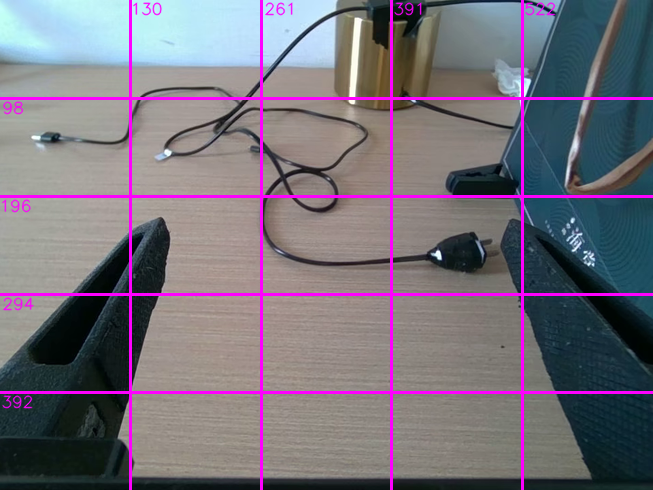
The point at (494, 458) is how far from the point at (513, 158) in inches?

The distance is about 11.2 inches.

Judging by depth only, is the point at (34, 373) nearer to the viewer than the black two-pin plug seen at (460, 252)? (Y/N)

Y.

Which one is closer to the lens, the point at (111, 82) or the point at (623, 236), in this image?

Looks like the point at (623, 236).

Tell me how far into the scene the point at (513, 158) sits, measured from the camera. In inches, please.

Estimated at 17.2 inches.

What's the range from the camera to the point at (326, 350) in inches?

Estimated at 12.3 inches.

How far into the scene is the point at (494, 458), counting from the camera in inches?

Roughly 10.4 inches.

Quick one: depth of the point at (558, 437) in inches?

Roughly 10.8 inches from the viewpoint.

